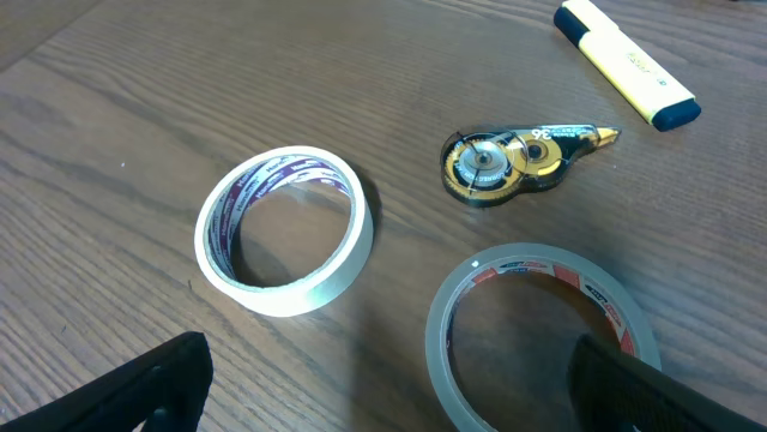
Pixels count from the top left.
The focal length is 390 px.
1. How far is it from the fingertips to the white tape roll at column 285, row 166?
Approx. 15.7cm
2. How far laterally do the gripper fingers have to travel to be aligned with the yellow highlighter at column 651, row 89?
Right by 15.1cm
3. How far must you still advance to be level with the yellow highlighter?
Approx. 15.9cm
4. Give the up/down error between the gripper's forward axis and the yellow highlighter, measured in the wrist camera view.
Up by 4.1cm
